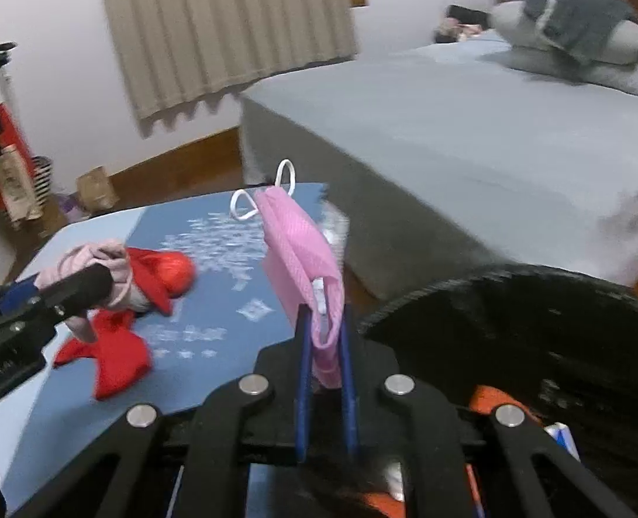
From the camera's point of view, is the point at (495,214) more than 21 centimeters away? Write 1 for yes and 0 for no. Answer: 1
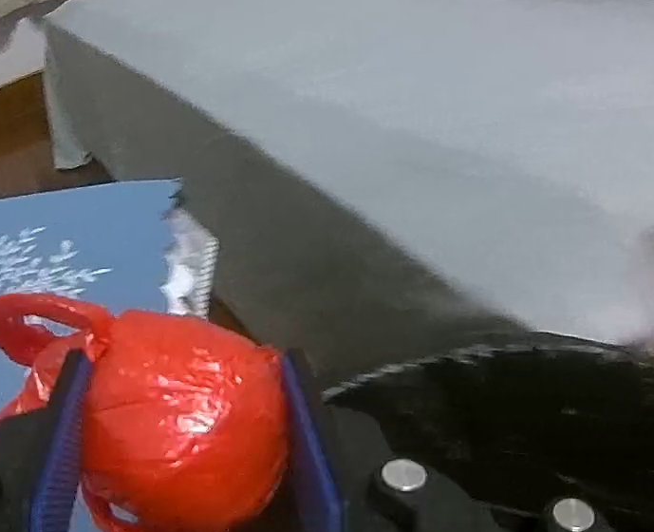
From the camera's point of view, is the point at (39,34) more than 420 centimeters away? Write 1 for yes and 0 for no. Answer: 0
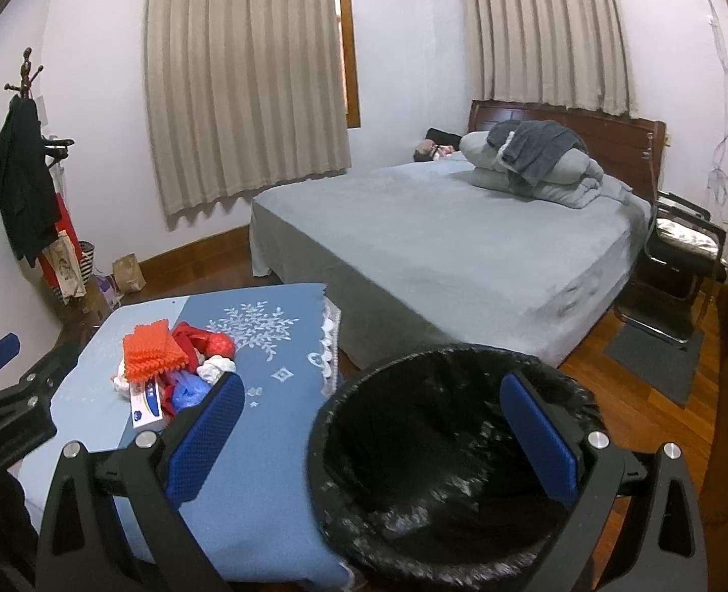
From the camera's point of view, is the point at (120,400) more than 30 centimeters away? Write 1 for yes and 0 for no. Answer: 1
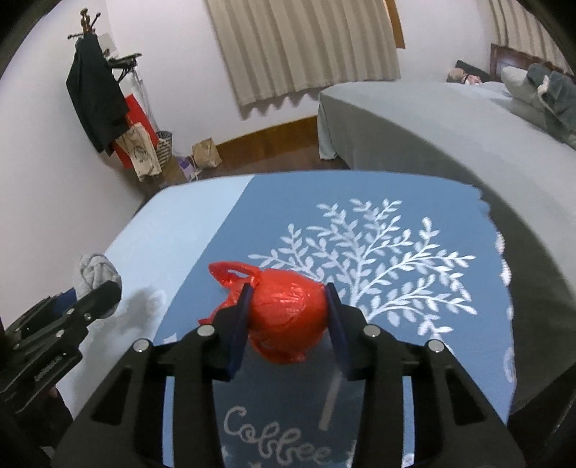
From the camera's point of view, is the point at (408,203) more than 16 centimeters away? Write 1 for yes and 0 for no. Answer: 1
